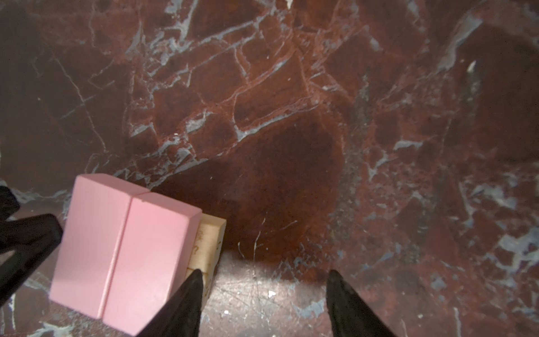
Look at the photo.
1. In the image from the wrist camera, what shift lines the gripper up on the pink block near (161, 226) (mm)?
left 45 millimeters / up 26 millimeters
2. what's the forward distance to the pink block near (161, 226) from the fingertips along the gripper's axis
Use mm.
approximately 6 millimeters
